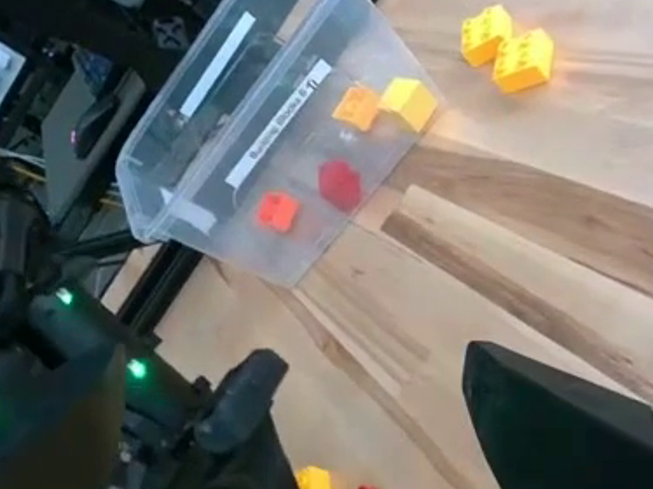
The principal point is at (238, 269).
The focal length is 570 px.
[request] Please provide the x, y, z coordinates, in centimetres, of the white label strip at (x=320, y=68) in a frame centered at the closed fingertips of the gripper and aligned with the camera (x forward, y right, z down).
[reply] (28.7, 4.0, -15.7)
